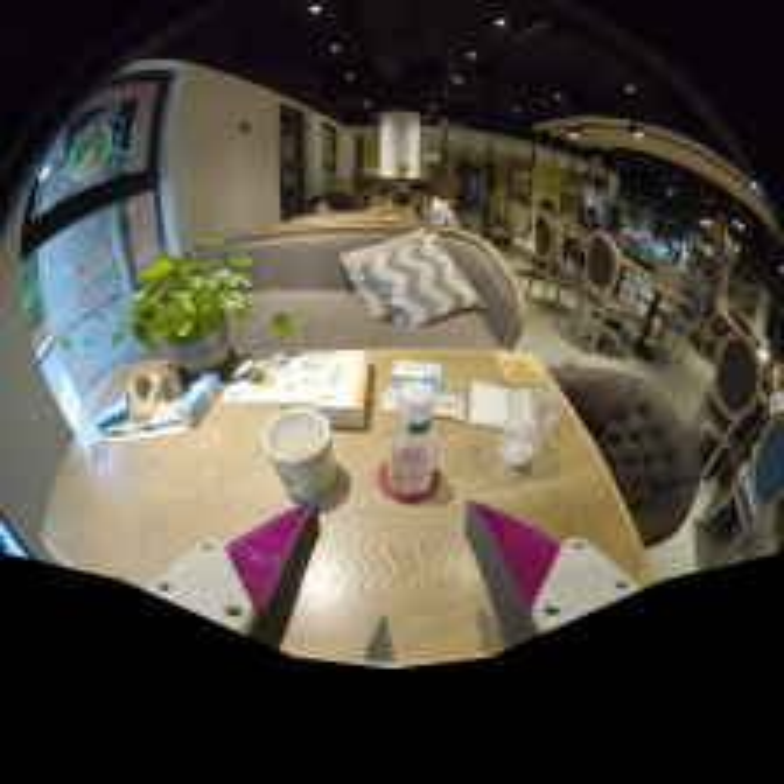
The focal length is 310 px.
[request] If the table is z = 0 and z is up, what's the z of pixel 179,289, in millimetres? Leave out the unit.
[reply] 211
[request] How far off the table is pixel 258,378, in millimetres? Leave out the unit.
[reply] 0
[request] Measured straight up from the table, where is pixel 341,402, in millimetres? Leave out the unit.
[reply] 52
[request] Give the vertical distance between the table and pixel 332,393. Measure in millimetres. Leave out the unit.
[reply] 51
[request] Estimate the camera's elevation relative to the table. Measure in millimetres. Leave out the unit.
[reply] 371
